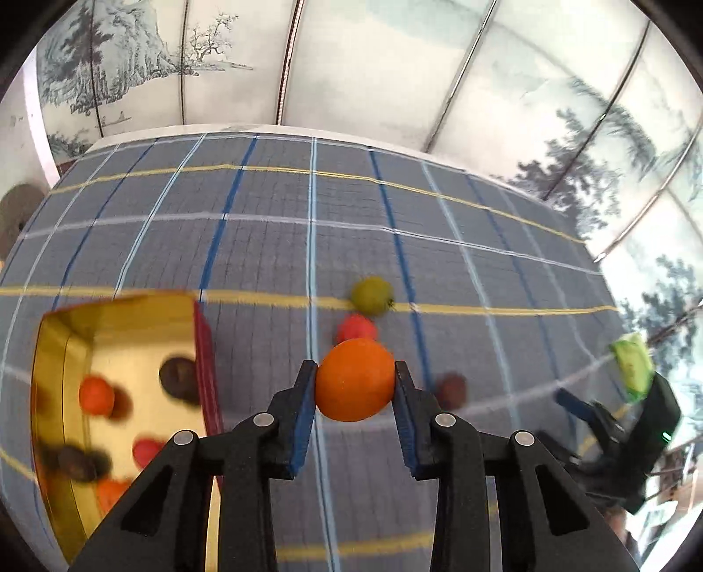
Query: Tell me how far it is between the checked grey-blue cloth seen at (308, 211) and the green fruit seen at (371, 295).
Result: 0.15 meters
Query: In this picture, how far from the camera is the gold-lined red box seen at (132, 343)?
Result: 0.18 meters
Query: am i right that the orange fruit seen at (355, 379) is further from camera than the brown fruit seen at (451, 387)
Result: no
Query: what is distance of pixel (432, 273) to the camera
Result: 0.31 meters
Query: Say whether the red fruit seen at (356, 328) sits closer to the lens than the painted folding screen seen at (374, 66) does.
Result: yes
Query: Does the camera see the green fruit seen at (371, 295) from a shorter distance than pixel (457, 250)?
Result: yes
